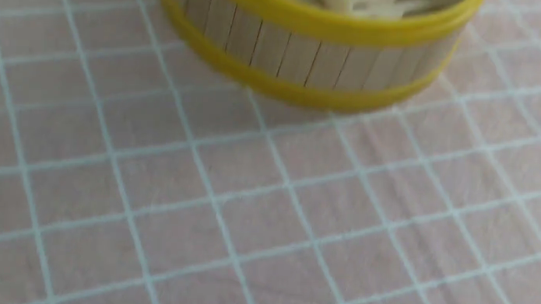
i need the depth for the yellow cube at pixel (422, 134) yellow cube not visible
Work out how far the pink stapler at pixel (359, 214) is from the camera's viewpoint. no pink stapler in view
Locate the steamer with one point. (321, 55)
